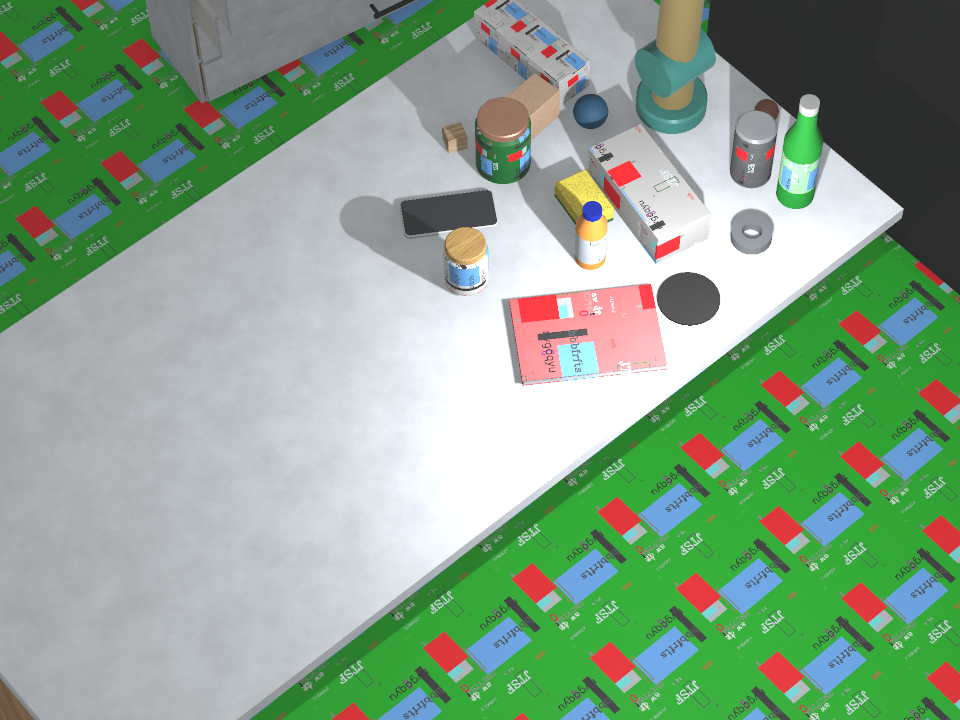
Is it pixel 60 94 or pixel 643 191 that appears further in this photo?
pixel 60 94

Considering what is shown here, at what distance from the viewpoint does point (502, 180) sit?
12.778 feet

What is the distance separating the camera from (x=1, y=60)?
4.905 m

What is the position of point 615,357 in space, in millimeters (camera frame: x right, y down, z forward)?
(205, -4, 3714)

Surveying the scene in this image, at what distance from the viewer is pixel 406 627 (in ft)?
13.814

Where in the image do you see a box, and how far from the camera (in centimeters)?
[538, 102], 391.6 centimeters

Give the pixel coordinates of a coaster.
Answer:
[688,298]

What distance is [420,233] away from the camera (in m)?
3.849

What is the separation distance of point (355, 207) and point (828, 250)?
29.40 inches

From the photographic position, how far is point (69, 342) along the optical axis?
3.754 metres

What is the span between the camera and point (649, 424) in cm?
442.7

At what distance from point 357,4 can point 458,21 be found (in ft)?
0.713

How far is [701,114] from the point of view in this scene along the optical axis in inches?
155.62

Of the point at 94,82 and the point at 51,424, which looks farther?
the point at 94,82

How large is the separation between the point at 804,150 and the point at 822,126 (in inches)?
34.46

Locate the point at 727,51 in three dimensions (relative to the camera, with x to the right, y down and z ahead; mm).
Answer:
(476, -594, 4726)

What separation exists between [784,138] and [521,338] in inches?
20.14

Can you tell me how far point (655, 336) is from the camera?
3734 millimetres
